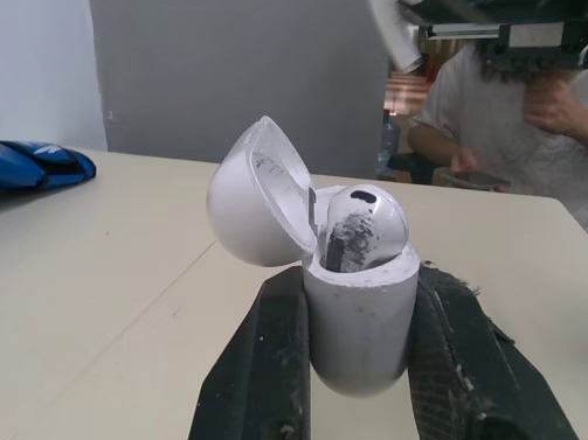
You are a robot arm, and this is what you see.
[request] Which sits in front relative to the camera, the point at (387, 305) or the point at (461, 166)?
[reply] the point at (387, 305)
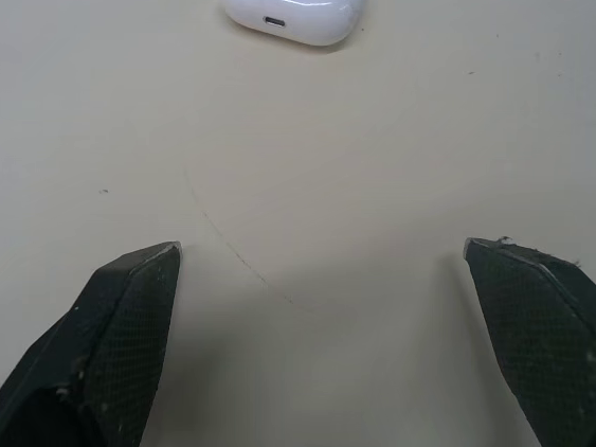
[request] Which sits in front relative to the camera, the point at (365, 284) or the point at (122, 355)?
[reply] the point at (122, 355)
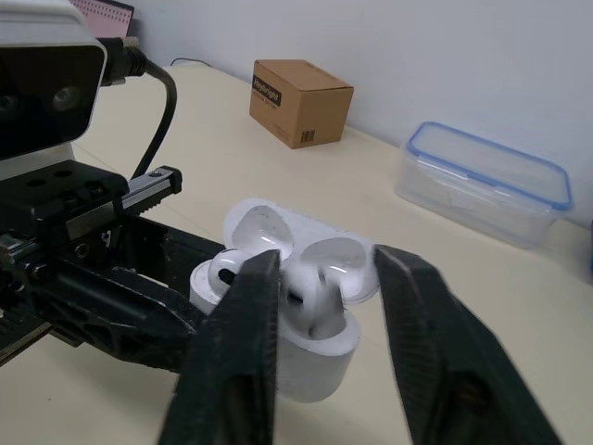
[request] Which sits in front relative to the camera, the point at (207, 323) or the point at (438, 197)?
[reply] the point at (207, 323)
